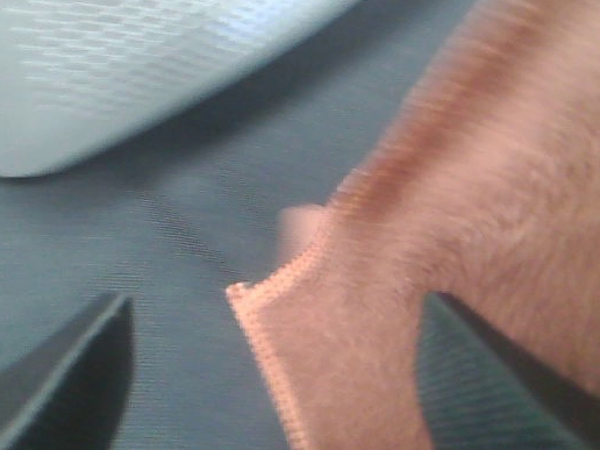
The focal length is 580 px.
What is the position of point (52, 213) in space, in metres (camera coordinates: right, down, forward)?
(-0.110, -0.005, 0.255)

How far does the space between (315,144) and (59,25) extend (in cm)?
13.0

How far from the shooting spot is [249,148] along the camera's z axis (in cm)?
28.5

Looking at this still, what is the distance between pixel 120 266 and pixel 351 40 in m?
0.180

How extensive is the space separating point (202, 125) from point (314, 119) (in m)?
0.058

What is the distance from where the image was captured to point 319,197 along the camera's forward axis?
28.1 centimetres

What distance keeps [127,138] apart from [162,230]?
2.04 inches

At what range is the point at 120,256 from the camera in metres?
0.252

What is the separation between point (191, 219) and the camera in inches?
10.42

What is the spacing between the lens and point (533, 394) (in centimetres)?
8.4

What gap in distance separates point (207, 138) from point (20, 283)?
106 mm

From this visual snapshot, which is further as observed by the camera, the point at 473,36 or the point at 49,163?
the point at 473,36

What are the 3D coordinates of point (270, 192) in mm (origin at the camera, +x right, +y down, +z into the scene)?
(-14, -16, 277)

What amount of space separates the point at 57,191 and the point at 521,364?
22.3 cm

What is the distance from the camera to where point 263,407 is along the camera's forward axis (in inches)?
9.34

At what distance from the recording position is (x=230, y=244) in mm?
263

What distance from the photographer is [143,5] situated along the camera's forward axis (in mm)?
249

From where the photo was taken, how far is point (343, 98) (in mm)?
308

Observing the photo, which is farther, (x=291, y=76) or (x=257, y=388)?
(x=291, y=76)

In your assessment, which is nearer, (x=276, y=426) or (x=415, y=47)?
(x=276, y=426)

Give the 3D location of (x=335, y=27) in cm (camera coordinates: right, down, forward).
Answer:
(2.0, -11.4, 32.9)
